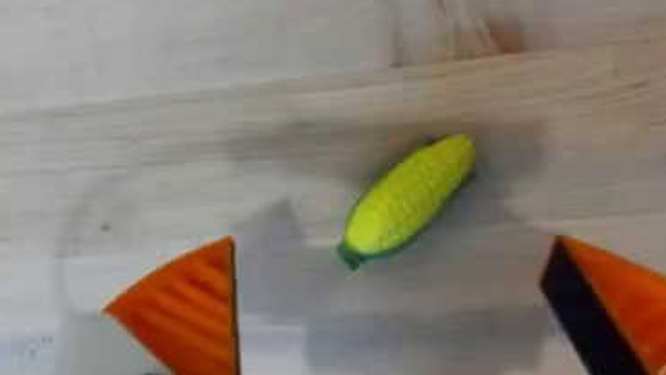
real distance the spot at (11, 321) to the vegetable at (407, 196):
25.4 centimeters.
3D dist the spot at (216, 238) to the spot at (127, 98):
9.9 centimeters.
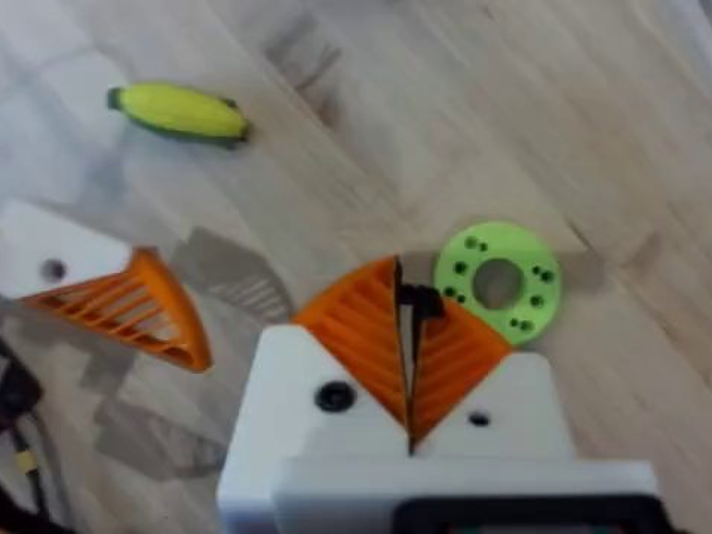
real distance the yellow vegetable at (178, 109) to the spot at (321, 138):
9.8 centimeters.
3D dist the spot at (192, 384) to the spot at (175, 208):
13.0 centimeters.
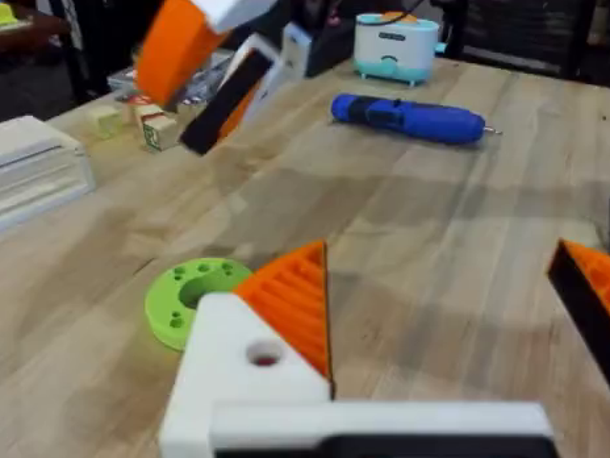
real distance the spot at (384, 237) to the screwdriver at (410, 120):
22.4 centimeters.
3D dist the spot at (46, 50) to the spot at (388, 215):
358.0 centimeters.
